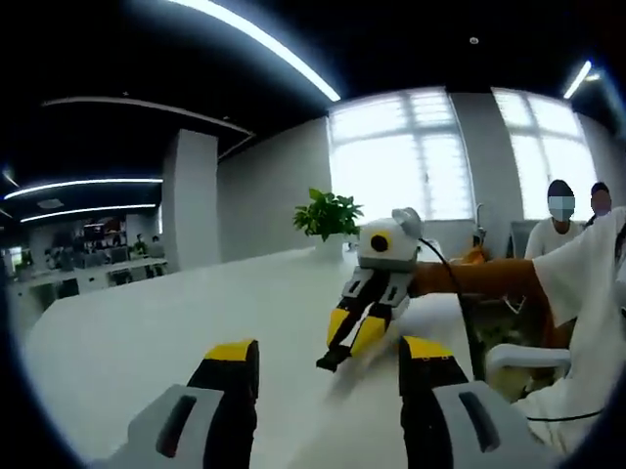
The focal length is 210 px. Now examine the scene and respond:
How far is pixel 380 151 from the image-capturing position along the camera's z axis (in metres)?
2.256

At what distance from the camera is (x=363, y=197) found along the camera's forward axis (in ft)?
7.984

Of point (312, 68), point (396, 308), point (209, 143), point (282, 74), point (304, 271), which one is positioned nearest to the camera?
point (396, 308)

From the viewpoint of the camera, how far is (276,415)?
12.7 cm

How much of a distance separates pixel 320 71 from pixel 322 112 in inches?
29.07

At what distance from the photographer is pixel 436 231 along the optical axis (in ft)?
6.752

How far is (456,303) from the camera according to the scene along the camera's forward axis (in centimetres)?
31.2

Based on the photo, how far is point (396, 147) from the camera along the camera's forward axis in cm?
215.4

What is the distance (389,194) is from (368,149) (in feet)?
2.096

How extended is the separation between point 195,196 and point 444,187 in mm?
3229

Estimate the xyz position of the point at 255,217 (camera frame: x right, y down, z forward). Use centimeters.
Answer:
(-104.5, -43.5, 314.9)

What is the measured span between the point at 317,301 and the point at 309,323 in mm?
107

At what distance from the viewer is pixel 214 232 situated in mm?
2815

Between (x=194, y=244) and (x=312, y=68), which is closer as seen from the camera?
(x=312, y=68)

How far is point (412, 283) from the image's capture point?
0.266 meters

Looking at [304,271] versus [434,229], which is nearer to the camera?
[304,271]

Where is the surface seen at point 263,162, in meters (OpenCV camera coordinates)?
(-0.915, -1.295, 2.993)

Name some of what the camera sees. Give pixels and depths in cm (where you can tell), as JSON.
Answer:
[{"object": "table", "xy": [147, 342]}, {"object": "potted plant", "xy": [328, 217], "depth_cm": 102.6}, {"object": "chair", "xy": [519, 361]}]
